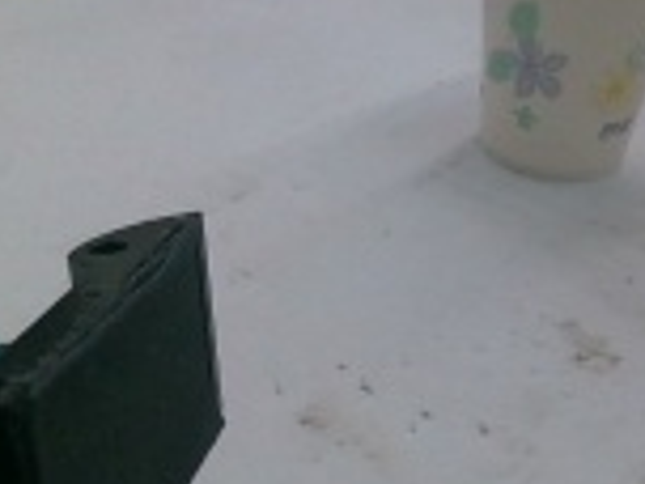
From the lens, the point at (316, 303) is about 10.0in away.
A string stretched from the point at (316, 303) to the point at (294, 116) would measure 4.3in.
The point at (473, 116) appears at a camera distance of 13.8in.
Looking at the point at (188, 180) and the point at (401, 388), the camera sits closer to the point at (401, 388).
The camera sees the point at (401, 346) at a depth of 9.4in.
